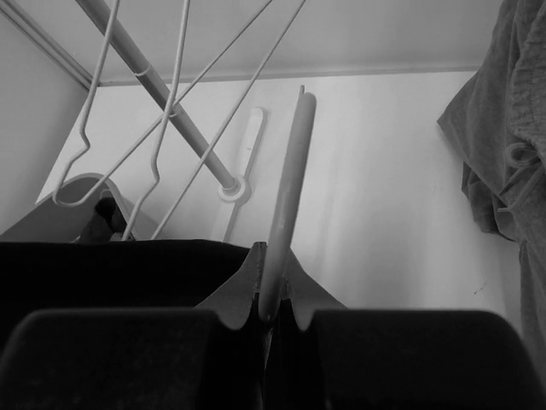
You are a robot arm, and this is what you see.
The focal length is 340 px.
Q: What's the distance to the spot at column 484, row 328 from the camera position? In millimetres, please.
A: Around 34 mm.
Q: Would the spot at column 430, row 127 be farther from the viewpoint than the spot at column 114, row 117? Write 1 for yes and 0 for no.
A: 0
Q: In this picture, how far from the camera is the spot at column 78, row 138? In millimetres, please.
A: 833 mm.
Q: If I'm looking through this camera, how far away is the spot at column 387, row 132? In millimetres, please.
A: Maybe 610 mm.
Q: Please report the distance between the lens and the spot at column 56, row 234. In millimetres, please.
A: 592 mm, roughly.
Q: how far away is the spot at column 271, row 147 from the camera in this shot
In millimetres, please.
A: The spot at column 271, row 147 sits about 663 mm away.
